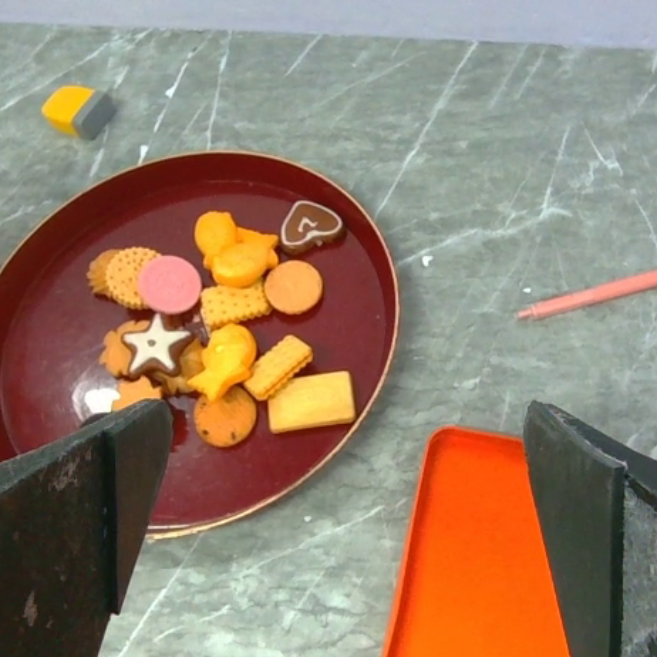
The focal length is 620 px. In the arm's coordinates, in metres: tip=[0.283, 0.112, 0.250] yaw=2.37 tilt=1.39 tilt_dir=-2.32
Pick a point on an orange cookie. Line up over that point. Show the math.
Orange cookie: at (226, 418)
Where the gripper would land: (400, 573)
Gap right in the picture ≈ -0.111 m
Gap up in the picture ≈ 0.096 m
Picture right, in the arm's axes = (cos(yaw), sin(yaw)) = (cos(2.37), sin(2.37)) = (-0.717, 0.697)
Picture up, in the arm's axes = (-sin(yaw), cos(yaw)) = (-0.697, -0.717)
Move = gap right × picture right + gap up × picture up = -0.111 × (-0.717, 0.697) + 0.096 × (-0.697, -0.717) = (0.013, -0.146) m
Target = tip + move = (0.283, 0.112) + (0.013, -0.146) = (0.296, -0.034) m
Length of the move = √(0.013² + (-0.146)²) = 0.147 m
Lined up already (within 0.02 m)? 0.147 ≥ 0.02, so no
